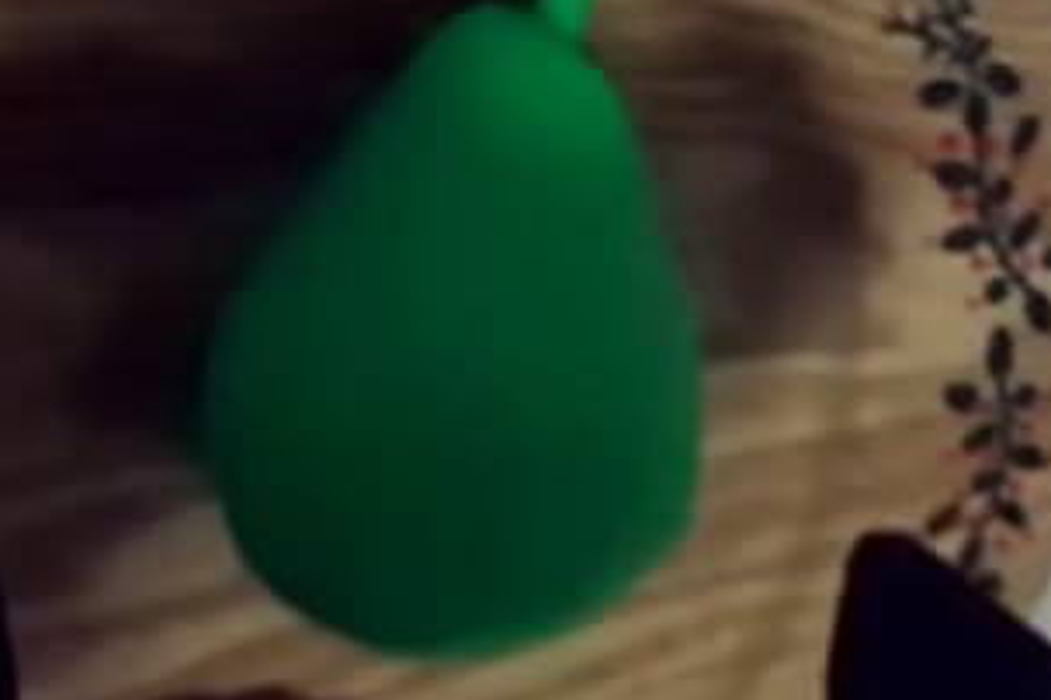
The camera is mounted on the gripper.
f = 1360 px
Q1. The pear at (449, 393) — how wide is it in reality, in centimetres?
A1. 5.9 centimetres

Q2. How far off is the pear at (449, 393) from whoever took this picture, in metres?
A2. 0.155 metres

